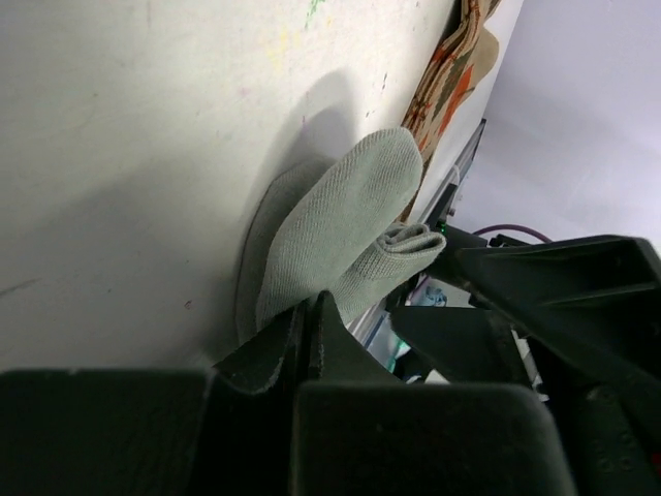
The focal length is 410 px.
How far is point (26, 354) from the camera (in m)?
0.06
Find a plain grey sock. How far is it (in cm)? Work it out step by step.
Position in the image: (290, 186)
Edges: (235, 317), (306, 161)
Size in the image = √((306 - 235)² + (317 - 161)²) = 171 px
True size ≈ 5.2 cm
Distance = focal length · true size / size in the image = 410 · 5.2 / 171 = 12.5 cm
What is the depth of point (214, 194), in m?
0.09
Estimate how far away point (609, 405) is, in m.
0.17
